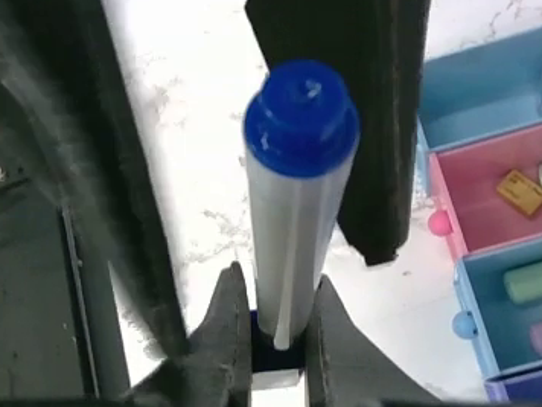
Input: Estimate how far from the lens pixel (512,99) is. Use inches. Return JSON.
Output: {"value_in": 18.7}
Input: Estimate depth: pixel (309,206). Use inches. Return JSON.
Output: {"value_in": 2.7}
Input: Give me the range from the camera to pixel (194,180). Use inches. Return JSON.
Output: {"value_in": 20.8}
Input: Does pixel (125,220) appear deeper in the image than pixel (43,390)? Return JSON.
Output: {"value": false}
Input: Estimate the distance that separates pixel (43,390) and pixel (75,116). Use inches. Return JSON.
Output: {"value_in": 19.1}
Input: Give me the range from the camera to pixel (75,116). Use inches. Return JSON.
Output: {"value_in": 2.6}
